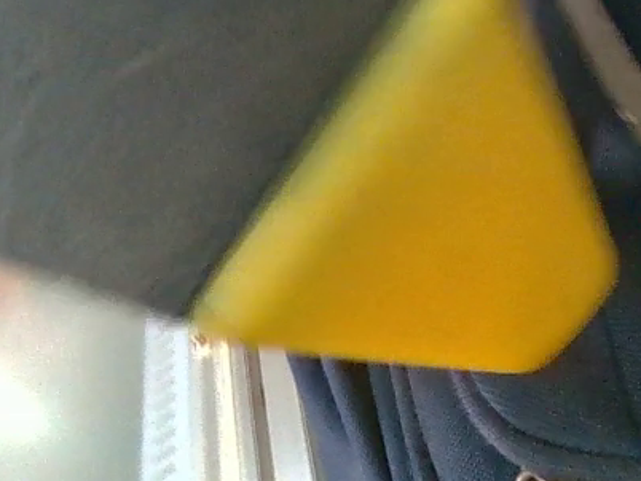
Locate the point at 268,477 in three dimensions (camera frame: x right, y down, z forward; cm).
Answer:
(-2.3, 10.4, 27.4)

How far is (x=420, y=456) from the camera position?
0.427ft

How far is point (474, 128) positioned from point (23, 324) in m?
0.58

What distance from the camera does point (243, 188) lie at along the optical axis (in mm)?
48

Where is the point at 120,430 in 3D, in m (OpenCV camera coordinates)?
(-0.116, 0.111, 0.373)

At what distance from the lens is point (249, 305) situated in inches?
1.87

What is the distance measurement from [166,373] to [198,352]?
2.6 centimetres

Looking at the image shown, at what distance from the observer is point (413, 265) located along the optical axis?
50 millimetres

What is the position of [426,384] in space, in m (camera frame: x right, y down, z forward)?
(0.023, 0.031, 0.132)

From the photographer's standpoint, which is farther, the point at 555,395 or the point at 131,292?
the point at 555,395

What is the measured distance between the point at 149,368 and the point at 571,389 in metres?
0.33

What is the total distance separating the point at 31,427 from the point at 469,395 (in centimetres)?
41.9

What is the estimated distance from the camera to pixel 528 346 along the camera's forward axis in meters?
0.06

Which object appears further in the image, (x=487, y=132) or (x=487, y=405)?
(x=487, y=405)

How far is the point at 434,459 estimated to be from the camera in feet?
0.41

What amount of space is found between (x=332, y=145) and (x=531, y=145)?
0.02 metres

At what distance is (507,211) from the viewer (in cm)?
5.1

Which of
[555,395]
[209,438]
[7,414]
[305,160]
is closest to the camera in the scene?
[305,160]

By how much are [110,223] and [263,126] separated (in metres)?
0.01

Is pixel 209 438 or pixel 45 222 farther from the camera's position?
pixel 209 438

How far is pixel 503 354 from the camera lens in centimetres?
6.1

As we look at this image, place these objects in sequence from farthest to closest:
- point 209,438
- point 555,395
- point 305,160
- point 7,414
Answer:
point 7,414, point 209,438, point 555,395, point 305,160

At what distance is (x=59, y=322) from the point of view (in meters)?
0.51
